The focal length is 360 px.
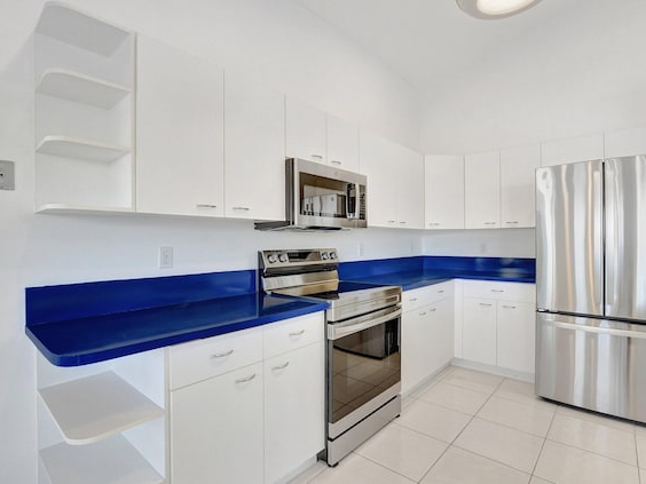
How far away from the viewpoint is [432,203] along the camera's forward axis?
12.1ft

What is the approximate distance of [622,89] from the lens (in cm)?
304

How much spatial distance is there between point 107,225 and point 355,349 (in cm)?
148

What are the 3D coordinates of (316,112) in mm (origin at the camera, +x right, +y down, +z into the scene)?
(-41, -857, 2350)

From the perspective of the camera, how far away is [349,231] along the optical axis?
10.2 feet

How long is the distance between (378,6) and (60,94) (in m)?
2.40

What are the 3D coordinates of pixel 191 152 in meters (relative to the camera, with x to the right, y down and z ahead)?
(-0.62, -0.42, 1.69)

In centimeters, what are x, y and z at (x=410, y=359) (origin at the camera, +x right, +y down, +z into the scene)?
(68, 91, 274)

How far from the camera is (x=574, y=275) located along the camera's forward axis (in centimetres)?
255

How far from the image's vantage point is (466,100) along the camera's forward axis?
3908mm

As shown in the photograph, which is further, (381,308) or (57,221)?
(381,308)

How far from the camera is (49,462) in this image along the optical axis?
146 centimetres

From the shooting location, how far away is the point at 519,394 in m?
2.85

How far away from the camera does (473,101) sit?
12.7 ft

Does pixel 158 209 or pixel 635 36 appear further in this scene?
pixel 635 36

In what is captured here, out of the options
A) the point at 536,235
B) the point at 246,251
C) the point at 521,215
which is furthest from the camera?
the point at 521,215

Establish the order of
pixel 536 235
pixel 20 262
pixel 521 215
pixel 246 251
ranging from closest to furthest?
pixel 20 262, pixel 246 251, pixel 536 235, pixel 521 215

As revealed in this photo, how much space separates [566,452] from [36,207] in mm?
3038

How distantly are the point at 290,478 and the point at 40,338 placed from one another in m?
1.36

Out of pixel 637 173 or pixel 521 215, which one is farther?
pixel 521 215

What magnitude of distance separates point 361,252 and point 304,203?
1.23 meters

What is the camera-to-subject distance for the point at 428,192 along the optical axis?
3686mm

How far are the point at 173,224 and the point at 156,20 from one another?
42.7 inches
